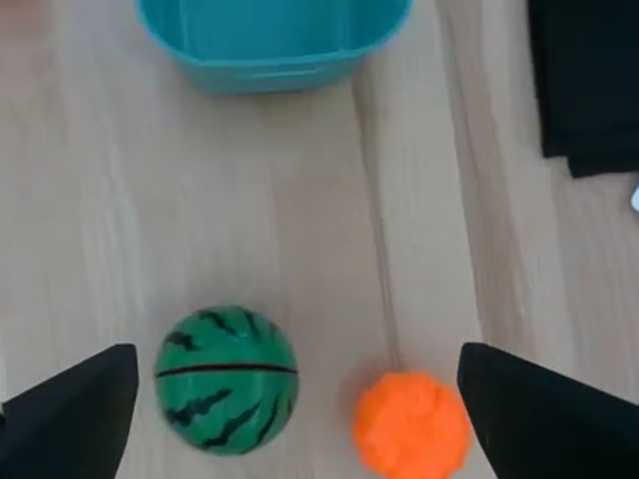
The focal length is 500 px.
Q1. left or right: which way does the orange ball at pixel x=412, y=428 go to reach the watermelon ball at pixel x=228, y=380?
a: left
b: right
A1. a

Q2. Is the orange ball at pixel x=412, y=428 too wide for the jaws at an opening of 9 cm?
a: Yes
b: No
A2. b

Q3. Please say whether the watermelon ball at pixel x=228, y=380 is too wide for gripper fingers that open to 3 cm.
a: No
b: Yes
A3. b

